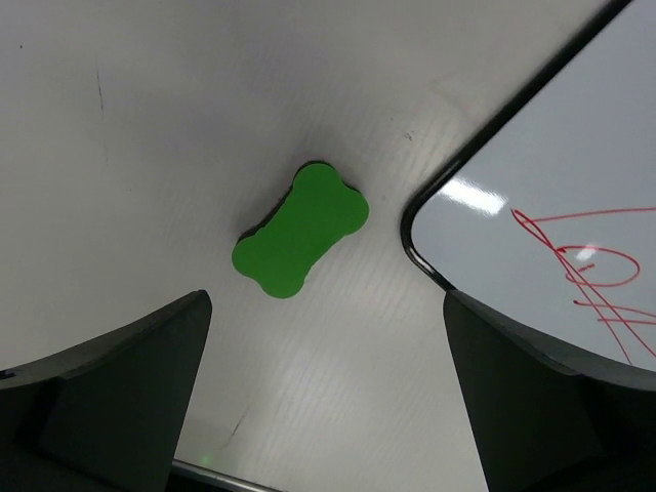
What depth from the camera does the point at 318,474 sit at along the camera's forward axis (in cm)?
29.4

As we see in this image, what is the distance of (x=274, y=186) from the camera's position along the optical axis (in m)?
0.21

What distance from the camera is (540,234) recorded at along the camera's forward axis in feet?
0.72

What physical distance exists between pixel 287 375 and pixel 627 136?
23.3cm

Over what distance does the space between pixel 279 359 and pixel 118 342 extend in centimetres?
16.6

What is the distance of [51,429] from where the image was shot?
67 mm

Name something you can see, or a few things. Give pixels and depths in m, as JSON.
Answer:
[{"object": "eraser", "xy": [299, 231], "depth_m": 0.205}]

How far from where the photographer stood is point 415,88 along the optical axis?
7.54 inches

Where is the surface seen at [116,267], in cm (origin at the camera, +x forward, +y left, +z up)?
(22.9, 12.1, -0.8)

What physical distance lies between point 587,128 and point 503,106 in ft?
0.15

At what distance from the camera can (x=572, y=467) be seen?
7.3 centimetres

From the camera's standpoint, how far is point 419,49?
185mm

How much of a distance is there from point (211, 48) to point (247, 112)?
1.25 inches

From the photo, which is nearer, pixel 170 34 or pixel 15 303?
pixel 170 34

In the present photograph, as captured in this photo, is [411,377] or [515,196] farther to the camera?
[411,377]

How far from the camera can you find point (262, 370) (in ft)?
0.84

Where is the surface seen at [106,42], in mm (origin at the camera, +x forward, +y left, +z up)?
(183, 102, 97)

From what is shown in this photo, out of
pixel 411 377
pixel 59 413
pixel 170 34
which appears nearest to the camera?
pixel 59 413
